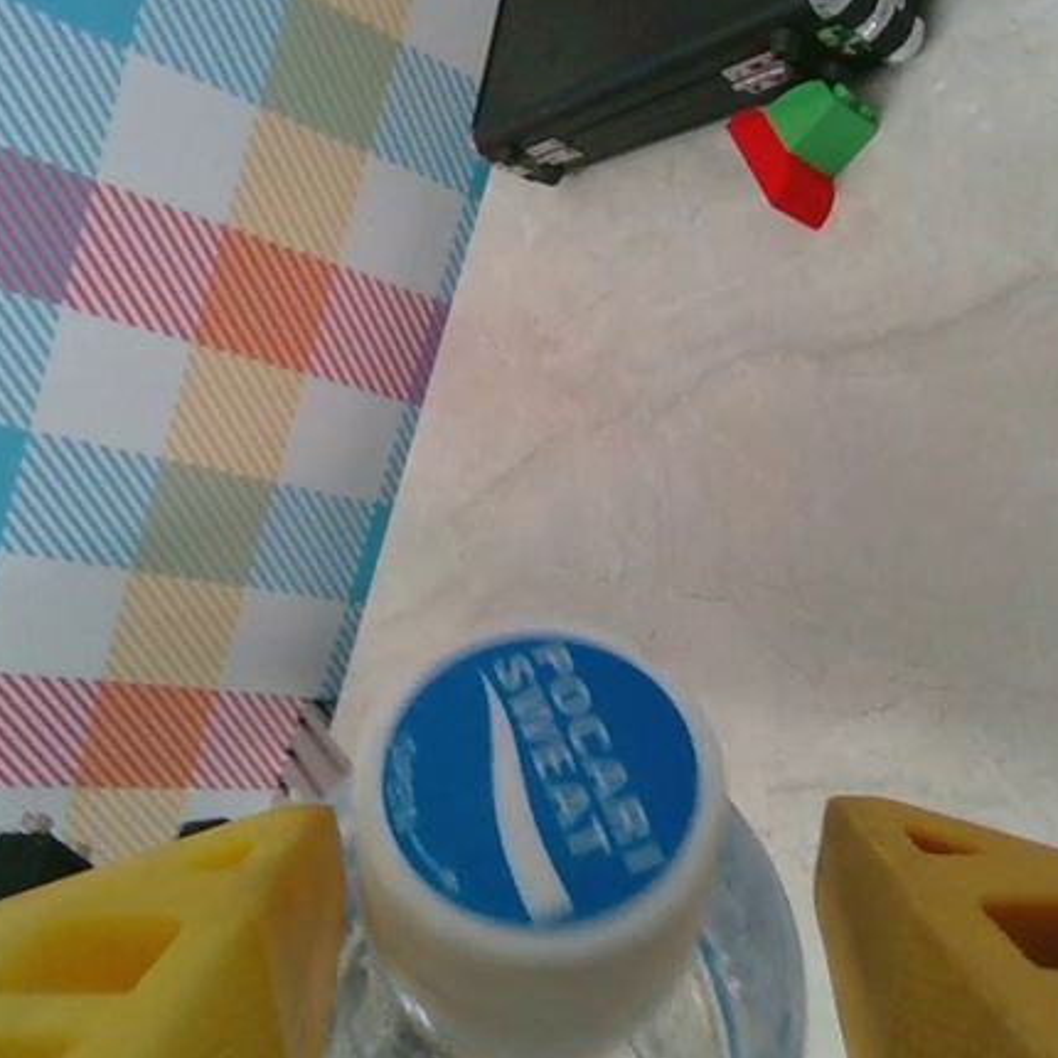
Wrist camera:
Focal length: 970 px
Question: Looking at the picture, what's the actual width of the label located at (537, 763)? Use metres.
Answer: 0.026 metres

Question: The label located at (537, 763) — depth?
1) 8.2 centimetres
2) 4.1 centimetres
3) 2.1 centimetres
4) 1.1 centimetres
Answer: 1

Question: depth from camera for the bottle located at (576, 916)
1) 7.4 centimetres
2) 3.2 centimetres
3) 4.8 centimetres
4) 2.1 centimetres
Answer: 1

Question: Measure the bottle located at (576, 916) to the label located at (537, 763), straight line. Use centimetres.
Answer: 1.3 centimetres

